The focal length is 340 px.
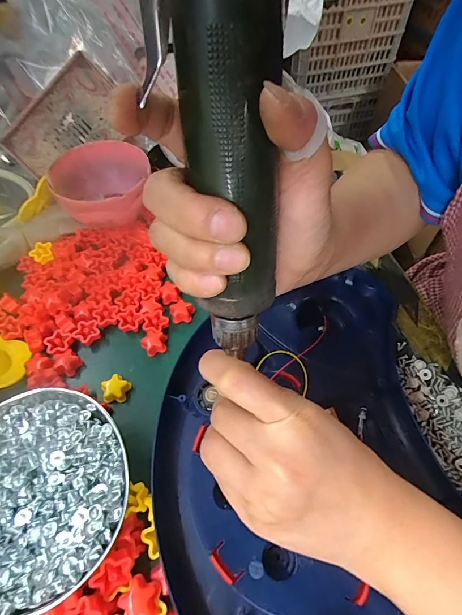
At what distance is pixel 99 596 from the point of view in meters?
0.216

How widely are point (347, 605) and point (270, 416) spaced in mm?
149

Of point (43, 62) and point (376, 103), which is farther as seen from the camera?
point (376, 103)

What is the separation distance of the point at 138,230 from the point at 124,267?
5.2 centimetres

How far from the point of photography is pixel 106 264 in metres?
0.384

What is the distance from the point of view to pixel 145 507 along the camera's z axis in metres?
0.254

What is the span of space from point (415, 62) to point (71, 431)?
1476mm

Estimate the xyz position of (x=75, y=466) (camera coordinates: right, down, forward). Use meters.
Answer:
(-0.111, 0.114, 0.240)

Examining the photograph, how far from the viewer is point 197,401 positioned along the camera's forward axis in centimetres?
26.7

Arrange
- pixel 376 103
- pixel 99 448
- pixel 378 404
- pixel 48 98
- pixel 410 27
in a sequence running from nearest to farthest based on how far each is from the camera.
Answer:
pixel 99 448, pixel 378 404, pixel 48 98, pixel 410 27, pixel 376 103

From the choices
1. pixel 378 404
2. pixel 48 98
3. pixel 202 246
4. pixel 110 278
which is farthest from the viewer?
pixel 48 98

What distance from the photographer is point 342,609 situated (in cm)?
20.3

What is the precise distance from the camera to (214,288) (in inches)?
5.89

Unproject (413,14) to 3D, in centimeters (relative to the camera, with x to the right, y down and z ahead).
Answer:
(60.5, -97.1, 111.2)

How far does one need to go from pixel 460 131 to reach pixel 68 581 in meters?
0.378

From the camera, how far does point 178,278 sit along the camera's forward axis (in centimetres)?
15.5

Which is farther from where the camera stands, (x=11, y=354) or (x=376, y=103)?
(x=376, y=103)

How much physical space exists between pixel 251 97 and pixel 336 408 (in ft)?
0.766

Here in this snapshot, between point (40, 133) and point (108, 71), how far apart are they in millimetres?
117

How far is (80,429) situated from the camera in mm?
258

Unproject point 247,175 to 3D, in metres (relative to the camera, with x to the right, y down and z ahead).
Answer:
(0.006, -0.053, 0.134)

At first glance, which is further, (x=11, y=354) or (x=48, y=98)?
(x=48, y=98)

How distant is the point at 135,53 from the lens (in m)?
0.413
